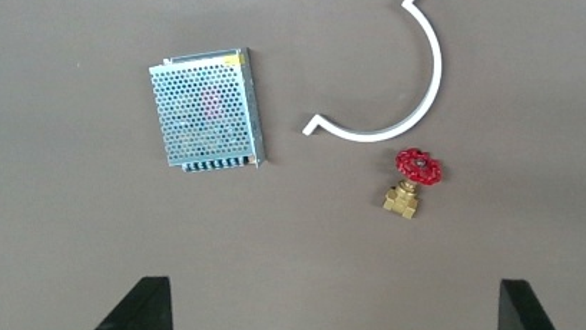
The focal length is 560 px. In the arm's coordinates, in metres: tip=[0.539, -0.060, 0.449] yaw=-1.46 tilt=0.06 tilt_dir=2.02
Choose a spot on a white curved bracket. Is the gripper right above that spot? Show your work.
White curved bracket: at (367, 137)
Spot straight below the gripper: (384, 111)
Offset right in the picture ≈ -0.018 m
Offset up in the picture ≈ -0.025 m
Picture right, in the arm's axes = (cos(yaw), sin(yaw)) = (cos(-1.46), sin(-1.46)) = (0.111, -0.994)
Picture up, in the arm's axes = (-sin(yaw), cos(yaw)) = (0.994, 0.111)
Move = offset right × picture right + offset up × picture up = -0.018 × (0.111, -0.994) + (-0.025) × (0.994, 0.111) = (-0.027, 0.015) m
Target = tip + move = (0.539, -0.060) + (-0.027, 0.015) = (0.512, -0.045) m
Distance to move = √((-0.027)² + 0.015²) = 0.031 m
Lined up (within 0.02 m)? 0.031 ≥ 0.02, so no
